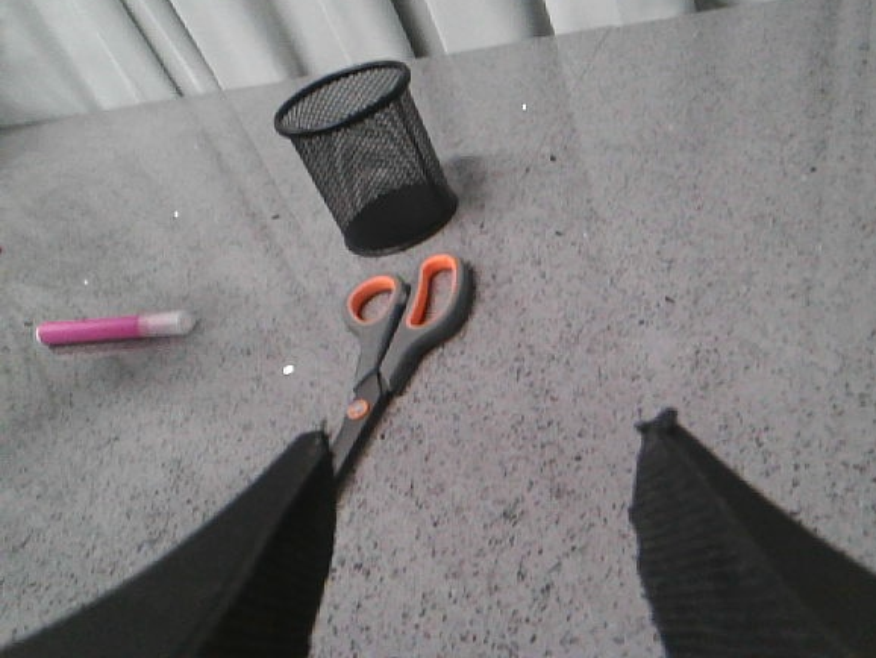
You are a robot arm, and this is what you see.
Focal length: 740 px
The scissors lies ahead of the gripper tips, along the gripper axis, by 26cm.
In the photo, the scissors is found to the left of the gripper.
